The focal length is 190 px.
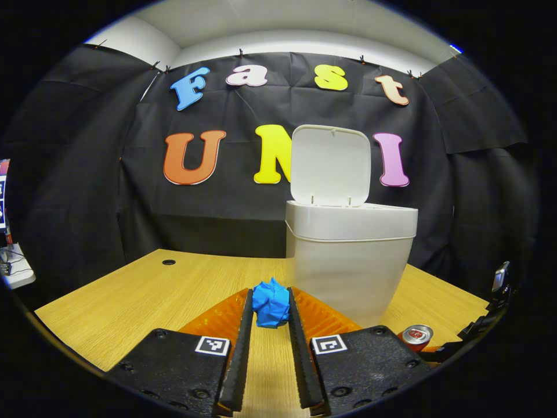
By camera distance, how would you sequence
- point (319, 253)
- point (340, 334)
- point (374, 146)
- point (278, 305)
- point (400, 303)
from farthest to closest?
point (374, 146) > point (400, 303) > point (319, 253) > point (278, 305) > point (340, 334)

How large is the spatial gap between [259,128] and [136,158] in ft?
2.11

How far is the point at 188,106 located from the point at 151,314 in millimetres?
1025

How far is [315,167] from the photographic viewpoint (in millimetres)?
398

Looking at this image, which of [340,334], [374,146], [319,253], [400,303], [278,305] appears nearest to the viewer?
[340,334]

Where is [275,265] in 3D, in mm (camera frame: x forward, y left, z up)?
(691, 9, -250)

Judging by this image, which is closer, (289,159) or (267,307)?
(267,307)

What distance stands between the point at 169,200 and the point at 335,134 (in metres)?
0.75

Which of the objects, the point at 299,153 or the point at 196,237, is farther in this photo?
the point at 196,237

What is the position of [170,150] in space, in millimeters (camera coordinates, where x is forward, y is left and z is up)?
(753, 524, 331)

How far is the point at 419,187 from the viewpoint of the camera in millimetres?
745

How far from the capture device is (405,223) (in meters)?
0.22

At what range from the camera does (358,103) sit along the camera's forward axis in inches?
30.61

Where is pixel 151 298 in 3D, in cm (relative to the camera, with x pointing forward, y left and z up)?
(34.4, 32.9, -26.2)

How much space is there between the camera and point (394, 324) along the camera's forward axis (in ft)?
0.92

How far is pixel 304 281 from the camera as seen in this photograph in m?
0.25

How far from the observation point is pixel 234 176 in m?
0.77

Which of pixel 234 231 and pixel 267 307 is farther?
pixel 234 231

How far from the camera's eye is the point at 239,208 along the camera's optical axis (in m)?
0.77

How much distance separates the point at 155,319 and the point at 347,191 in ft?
1.80

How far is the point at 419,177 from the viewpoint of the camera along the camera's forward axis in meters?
0.74

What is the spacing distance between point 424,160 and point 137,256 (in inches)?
64.13

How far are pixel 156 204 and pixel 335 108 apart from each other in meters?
1.03
